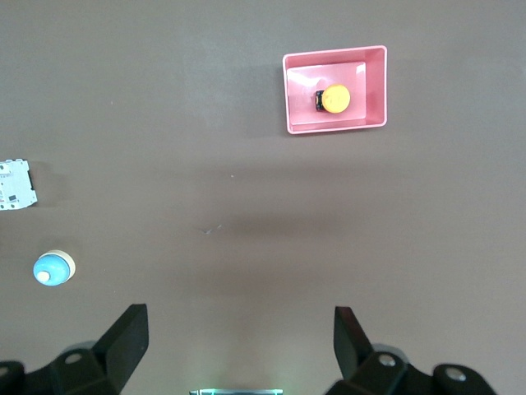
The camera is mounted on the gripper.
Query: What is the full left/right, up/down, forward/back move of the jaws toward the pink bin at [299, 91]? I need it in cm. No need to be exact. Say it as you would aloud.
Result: Seven centimetres right, nineteen centimetres up, thirty-seven centimetres forward.
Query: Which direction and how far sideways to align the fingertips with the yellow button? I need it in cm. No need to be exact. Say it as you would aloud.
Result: Eleven centimetres right.
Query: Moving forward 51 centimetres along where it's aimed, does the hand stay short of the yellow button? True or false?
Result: False.
